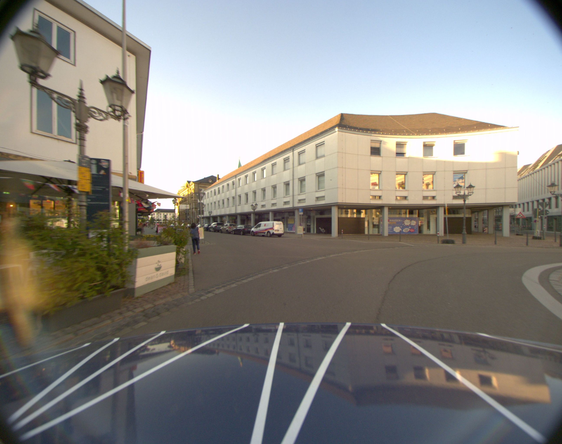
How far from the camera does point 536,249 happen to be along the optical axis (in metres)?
12.6

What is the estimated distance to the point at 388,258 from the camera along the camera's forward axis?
29.3 feet

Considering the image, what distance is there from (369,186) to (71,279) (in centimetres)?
2346

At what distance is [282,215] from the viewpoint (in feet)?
135

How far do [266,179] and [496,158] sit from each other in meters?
28.0

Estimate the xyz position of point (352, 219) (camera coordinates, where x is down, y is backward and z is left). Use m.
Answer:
(-0.56, -24.96, -8.90)

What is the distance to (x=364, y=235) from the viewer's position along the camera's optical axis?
24.2 m

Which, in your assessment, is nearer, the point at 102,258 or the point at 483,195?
the point at 102,258

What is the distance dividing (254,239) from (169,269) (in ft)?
48.1

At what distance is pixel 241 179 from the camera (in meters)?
40.0

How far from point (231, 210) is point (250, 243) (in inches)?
1202

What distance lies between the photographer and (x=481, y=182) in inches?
852

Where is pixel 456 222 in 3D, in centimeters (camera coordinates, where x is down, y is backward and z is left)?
(-27, -2487, -2193)

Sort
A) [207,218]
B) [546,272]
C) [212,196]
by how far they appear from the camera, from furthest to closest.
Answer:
[207,218] > [212,196] > [546,272]

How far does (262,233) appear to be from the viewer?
2307 cm

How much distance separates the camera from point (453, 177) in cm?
2227

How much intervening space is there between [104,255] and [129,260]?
1.21ft

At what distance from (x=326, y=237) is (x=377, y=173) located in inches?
362

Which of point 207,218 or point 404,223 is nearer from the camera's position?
point 404,223

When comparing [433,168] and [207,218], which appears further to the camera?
[207,218]

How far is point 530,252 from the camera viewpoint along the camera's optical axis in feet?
35.1

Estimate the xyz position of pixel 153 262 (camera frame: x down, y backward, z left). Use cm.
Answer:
(86, -446, 289)

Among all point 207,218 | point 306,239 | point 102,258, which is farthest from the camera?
point 207,218
